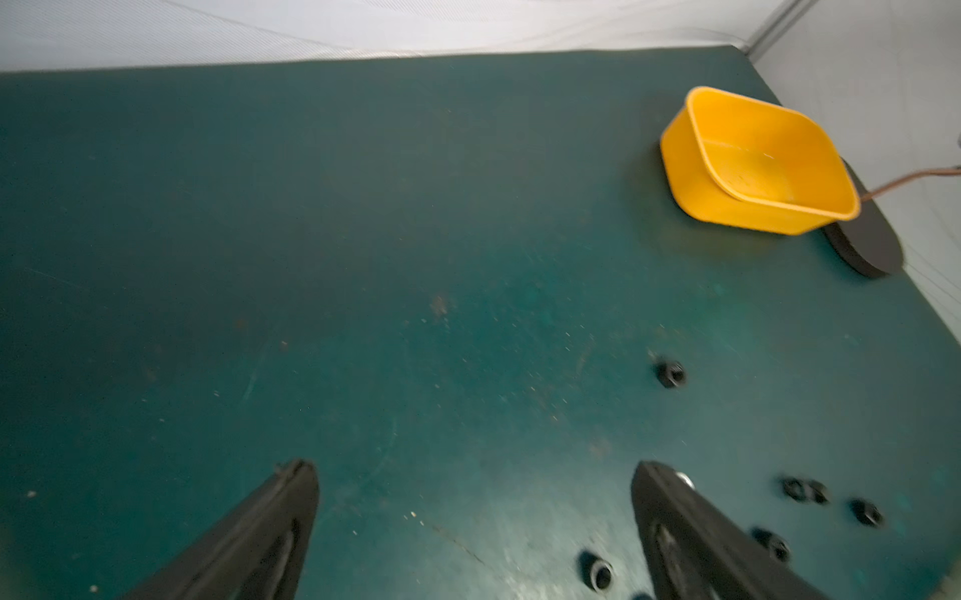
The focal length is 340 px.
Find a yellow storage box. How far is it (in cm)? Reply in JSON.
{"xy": [752, 161], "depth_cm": 50.2}
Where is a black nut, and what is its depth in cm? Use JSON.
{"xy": [672, 376], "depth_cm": 33.7}
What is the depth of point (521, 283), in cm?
34.2
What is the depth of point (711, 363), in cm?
36.7
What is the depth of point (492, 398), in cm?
29.6
